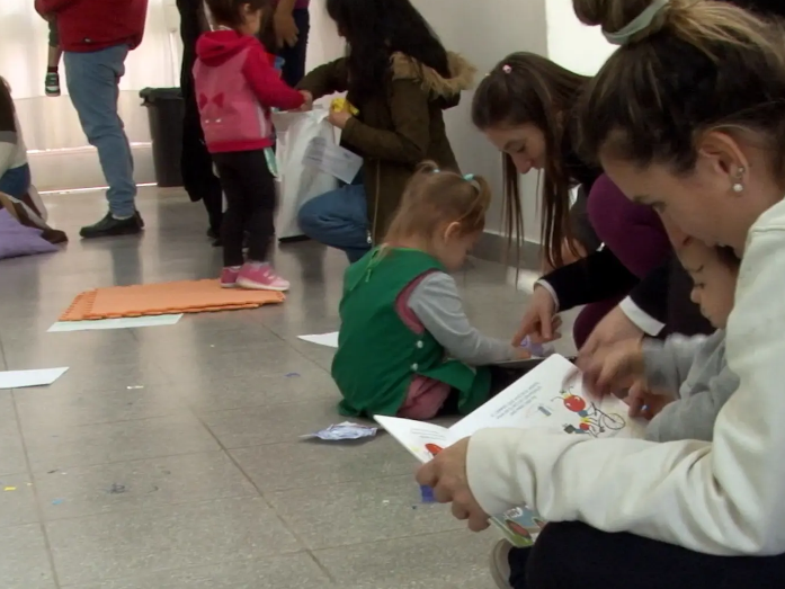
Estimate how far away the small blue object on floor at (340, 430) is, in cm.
183.0
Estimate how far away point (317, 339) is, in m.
2.553
